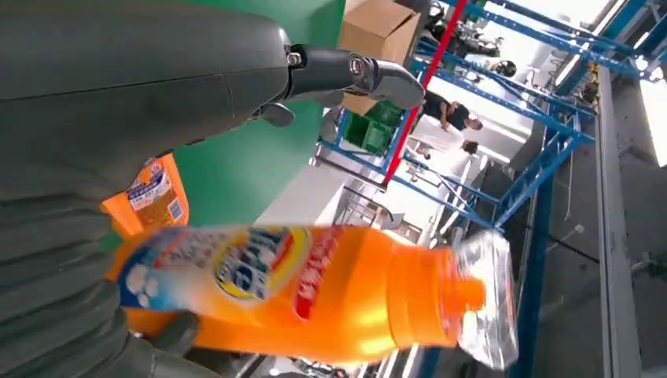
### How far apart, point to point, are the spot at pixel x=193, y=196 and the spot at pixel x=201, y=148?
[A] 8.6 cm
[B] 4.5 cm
A

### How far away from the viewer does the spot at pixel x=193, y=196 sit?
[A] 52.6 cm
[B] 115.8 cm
A

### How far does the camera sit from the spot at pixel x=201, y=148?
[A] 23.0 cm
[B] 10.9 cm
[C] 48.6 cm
C

